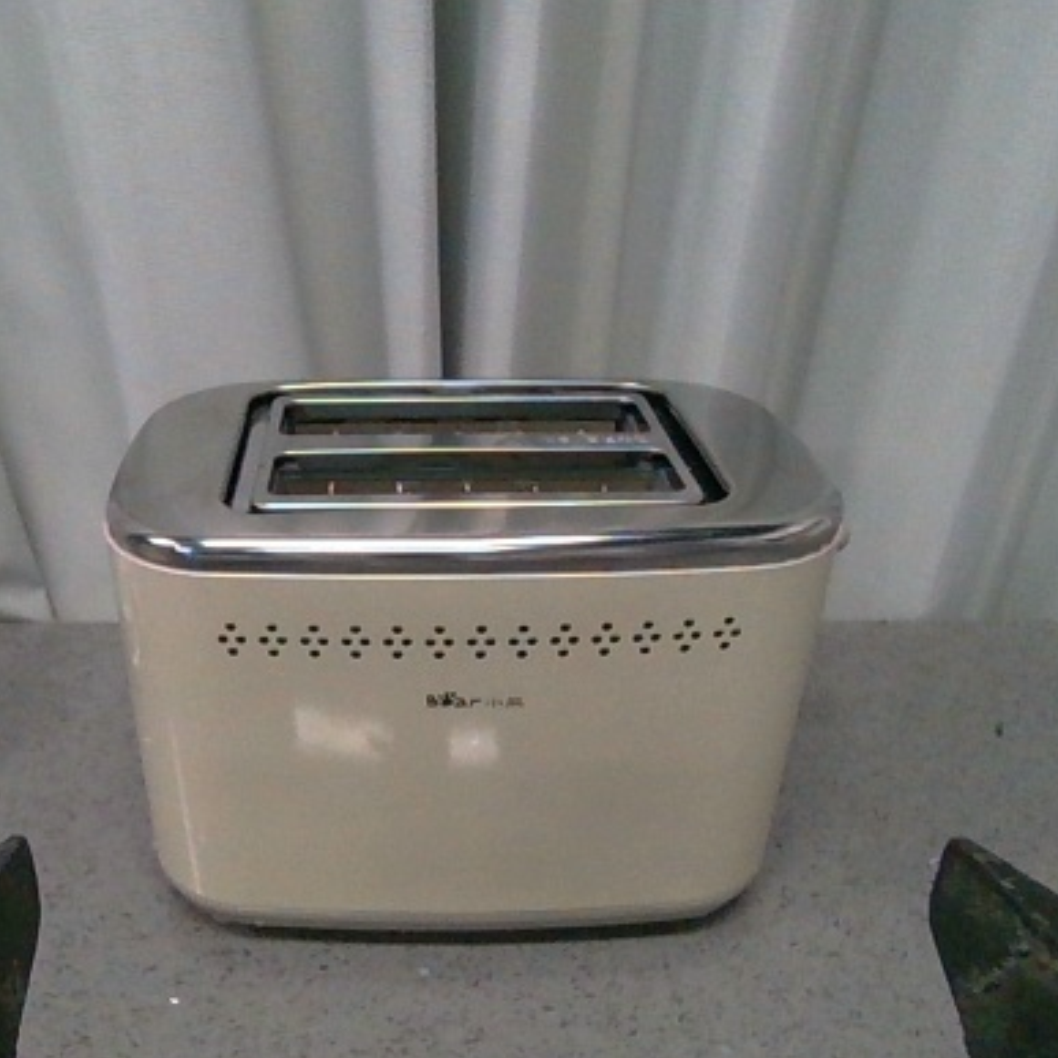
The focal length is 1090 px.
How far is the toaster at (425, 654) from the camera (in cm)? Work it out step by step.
Physical size ≈ 23.3 cm
Edges: (127, 654), (807, 654)
Size in pixels = 807 − 127 = 680 px
Depth = focal length × physical size / size in pixels = 1090 × 23.3 / 680 = 37.3 cm
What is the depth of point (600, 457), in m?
0.391
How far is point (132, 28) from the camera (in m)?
0.466
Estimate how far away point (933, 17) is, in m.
0.517
